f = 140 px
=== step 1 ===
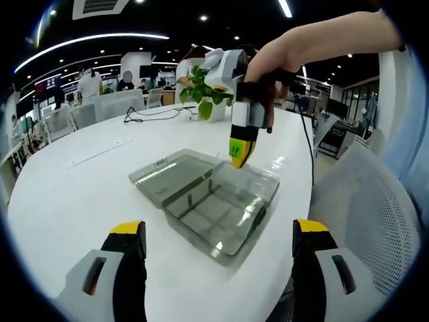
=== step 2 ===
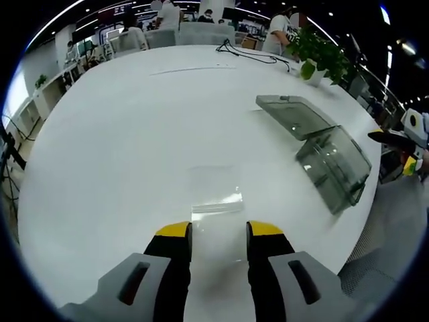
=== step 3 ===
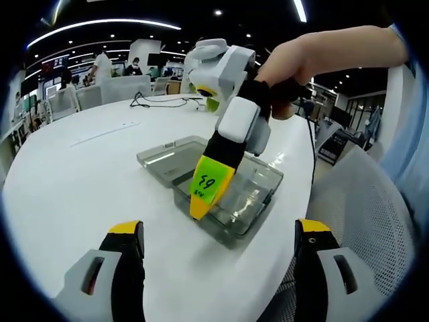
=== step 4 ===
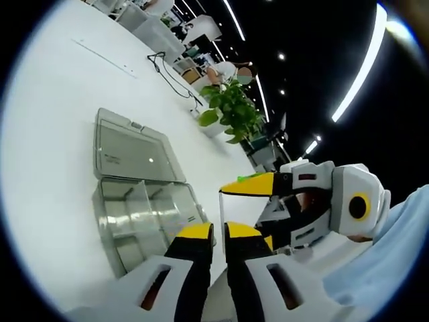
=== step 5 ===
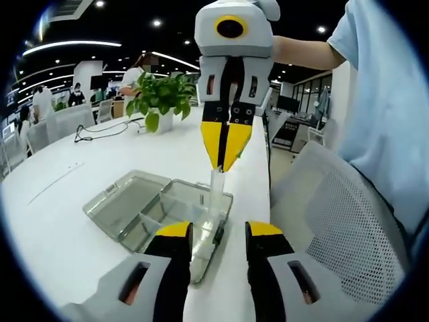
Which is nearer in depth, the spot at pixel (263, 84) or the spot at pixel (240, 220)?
the spot at pixel (263, 84)
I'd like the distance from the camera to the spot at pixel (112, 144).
47.7 cm
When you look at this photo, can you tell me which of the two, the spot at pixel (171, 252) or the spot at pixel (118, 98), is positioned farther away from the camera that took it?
the spot at pixel (118, 98)
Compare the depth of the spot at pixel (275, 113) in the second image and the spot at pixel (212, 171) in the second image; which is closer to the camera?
the spot at pixel (212, 171) in the second image
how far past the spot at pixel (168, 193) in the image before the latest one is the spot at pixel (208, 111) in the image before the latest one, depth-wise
37.4 cm
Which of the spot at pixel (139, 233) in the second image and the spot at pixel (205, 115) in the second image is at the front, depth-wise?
the spot at pixel (139, 233) in the second image
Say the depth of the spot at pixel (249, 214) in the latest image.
25.5 cm
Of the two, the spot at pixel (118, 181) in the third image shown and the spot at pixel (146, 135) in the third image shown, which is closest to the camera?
the spot at pixel (118, 181) in the third image shown
